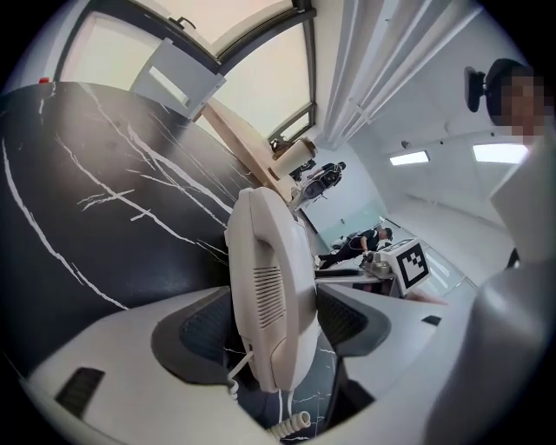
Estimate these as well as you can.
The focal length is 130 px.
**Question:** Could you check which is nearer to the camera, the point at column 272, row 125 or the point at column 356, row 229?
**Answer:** the point at column 272, row 125

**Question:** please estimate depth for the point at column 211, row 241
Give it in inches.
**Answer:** 5.8 in

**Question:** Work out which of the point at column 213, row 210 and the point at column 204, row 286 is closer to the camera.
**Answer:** the point at column 204, row 286

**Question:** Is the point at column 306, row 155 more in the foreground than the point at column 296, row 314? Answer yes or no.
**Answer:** no

